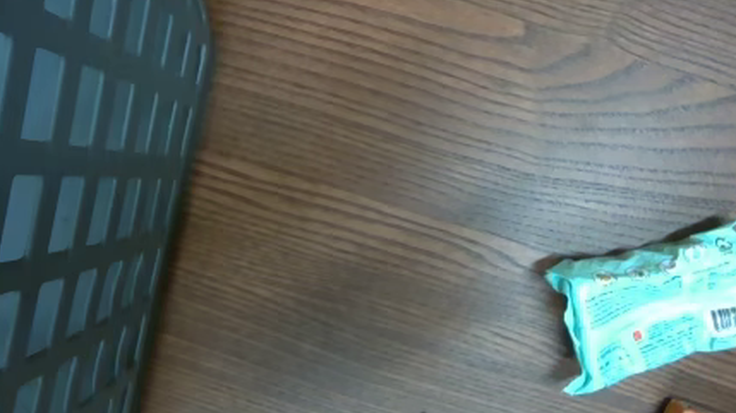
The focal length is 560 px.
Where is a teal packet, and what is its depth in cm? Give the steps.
Location: (661, 300)
Edges: (643, 248), (671, 361)
Size in pixels = sqrt((671 - 643)**2 + (361 - 248)**2) = 116 px
Real size ~ 6.8 cm
Depth = focal length * real size / size in pixels = 560 * 6.8 / 116 = 32.8 cm
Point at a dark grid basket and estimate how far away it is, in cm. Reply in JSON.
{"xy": [55, 52], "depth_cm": 15.9}
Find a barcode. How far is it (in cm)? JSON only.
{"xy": [729, 317], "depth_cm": 31.7}
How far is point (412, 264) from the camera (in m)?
0.332
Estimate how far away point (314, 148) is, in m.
0.323
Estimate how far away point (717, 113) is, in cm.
32.7
